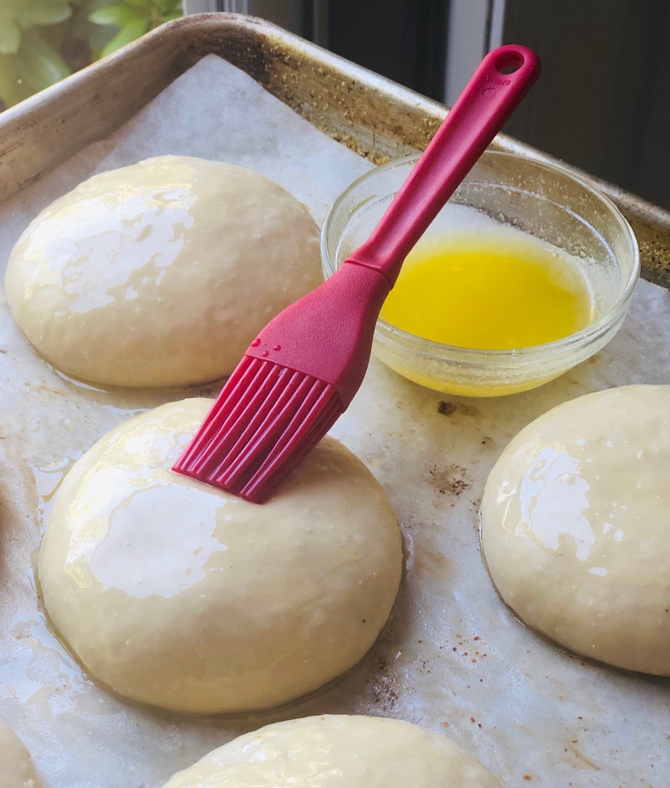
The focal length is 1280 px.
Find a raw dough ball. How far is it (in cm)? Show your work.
Position in the image: (215, 572)
Endpoints: (42, 553), (395, 591)
Apparent size = sqrt((395 - 42)**2 + (591 - 553)**2) = 355 px
True size ~ 10.8 cm
Distance = focal length * true size / apparent size = 1280 * 10.8 / 355 = 38.9 cm
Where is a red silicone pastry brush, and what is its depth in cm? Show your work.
Position in the image: (343, 310)
Endpoints: (220, 486), (526, 48)
Apparent size = sqrt((526 - 220)**2 + (486 - 48)**2) = 534 px
True size ~ 16.7 cm
Distance = focal length * true size / apparent size = 1280 * 16.7 / 534 = 40.0 cm
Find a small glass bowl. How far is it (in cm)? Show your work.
Position in the image: (524, 212)
Endpoints: (323, 257), (637, 273)
Apparent size = sqrt((637 - 323)**2 + (273 - 257)**2) = 314 px
True size ~ 11.8 cm
Distance = focal length * true size / apparent size = 1280 * 11.8 / 314 = 48.1 cm
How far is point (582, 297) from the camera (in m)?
0.477
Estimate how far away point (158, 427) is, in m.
0.415
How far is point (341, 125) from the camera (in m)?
0.551
